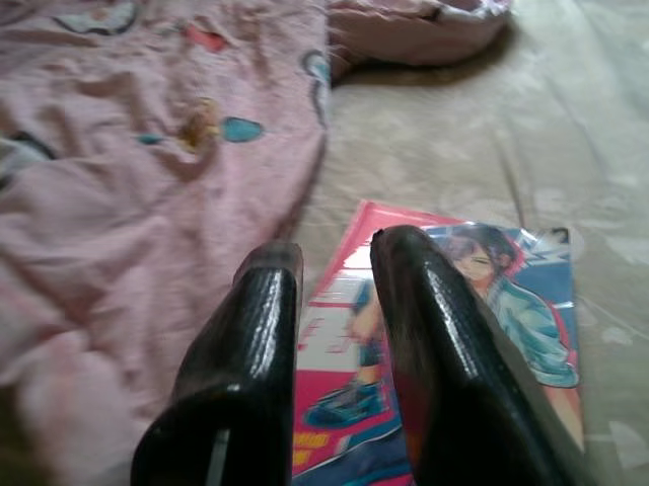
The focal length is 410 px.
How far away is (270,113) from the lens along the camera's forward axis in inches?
14.91

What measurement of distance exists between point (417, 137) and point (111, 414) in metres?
0.34

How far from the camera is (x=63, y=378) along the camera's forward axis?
18.5cm

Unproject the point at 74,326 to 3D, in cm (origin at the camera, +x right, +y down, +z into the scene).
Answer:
(-13.0, 4.6, 21.1)

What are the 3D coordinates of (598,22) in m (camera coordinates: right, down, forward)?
(0.418, -0.329, 0.608)

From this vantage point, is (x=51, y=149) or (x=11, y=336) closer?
(x=11, y=336)

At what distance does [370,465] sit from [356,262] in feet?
0.40

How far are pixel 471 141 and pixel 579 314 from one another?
0.697 feet

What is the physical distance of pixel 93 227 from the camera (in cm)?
25.7

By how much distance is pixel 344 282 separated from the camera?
0.826 feet

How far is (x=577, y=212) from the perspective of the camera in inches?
12.03

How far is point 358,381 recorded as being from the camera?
20.2 centimetres

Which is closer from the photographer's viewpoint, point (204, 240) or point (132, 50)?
point (204, 240)

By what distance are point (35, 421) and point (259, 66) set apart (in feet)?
1.26

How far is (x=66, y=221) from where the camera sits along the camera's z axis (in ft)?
0.81

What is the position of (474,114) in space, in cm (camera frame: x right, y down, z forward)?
(16.2, -13.4, 43.2)

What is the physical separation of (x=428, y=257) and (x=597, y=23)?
0.74m

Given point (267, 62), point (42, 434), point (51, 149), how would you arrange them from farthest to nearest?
point (267, 62) → point (51, 149) → point (42, 434)

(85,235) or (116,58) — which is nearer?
(85,235)

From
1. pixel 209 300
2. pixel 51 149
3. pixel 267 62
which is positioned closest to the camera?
pixel 209 300

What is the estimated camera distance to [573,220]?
0.30m

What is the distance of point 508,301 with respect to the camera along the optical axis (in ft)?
0.76

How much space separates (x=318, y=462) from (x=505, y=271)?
157 mm
